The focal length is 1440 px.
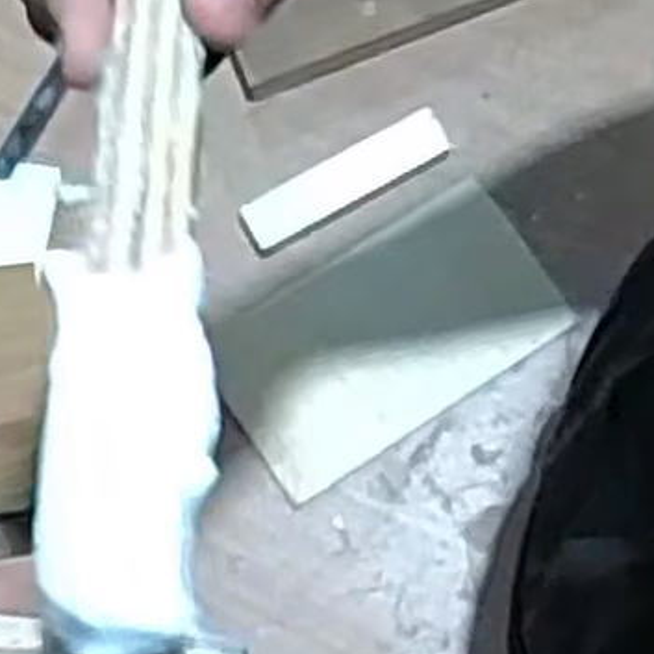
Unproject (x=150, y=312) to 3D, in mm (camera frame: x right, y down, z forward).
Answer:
(-30, -3, 249)

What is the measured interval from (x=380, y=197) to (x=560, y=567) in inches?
11.64

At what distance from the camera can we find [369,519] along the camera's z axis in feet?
2.423

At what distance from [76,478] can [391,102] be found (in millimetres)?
583

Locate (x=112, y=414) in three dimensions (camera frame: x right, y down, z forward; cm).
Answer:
(-3.5, 1.4, 23.8)

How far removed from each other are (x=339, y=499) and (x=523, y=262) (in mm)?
162

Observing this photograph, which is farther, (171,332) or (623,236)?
(623,236)

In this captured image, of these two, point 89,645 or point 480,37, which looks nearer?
point 89,645

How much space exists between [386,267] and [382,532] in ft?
0.467

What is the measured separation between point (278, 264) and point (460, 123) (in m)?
0.128

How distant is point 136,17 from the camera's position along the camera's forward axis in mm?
300

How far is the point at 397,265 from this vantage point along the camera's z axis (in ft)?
2.542

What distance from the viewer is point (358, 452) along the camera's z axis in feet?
2.460

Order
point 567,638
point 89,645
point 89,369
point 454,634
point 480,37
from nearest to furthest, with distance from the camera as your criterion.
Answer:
point 89,645 → point 89,369 → point 567,638 → point 454,634 → point 480,37

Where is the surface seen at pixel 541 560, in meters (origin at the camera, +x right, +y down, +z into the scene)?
(0.083, 0.090, 0.556)

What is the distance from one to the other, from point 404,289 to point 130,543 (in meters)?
0.555

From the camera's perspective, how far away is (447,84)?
0.792 meters

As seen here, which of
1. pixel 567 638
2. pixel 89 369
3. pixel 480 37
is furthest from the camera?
pixel 480 37

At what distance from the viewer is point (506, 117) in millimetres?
793

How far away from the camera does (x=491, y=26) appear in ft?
2.615

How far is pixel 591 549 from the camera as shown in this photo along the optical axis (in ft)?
1.702

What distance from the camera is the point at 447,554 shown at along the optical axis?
2.409 feet
